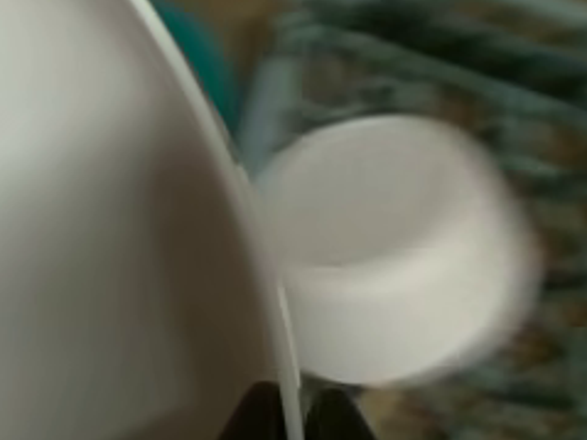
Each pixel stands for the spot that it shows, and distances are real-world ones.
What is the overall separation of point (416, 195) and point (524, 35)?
0.350ft

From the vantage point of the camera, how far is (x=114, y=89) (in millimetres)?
108

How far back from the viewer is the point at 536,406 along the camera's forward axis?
0.380 metres

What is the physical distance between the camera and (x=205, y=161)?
0.353ft

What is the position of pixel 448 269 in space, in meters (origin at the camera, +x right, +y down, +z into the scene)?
(0.056, 0.017, 0.291)

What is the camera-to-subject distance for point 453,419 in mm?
374

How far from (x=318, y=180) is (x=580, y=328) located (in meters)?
0.167

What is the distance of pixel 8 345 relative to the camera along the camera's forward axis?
0.113m

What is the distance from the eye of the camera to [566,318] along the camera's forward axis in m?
0.386

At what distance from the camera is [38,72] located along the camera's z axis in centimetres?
11.0

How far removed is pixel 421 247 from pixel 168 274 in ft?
0.626

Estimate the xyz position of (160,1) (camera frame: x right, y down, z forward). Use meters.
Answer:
(-0.065, -0.107, 0.381)

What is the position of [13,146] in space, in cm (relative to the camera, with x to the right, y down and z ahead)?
(-3.9, -1.0, 11.1)

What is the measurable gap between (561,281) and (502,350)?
1.76 inches

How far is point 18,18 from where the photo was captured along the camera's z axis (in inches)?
4.28

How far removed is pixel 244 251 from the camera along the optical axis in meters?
0.107
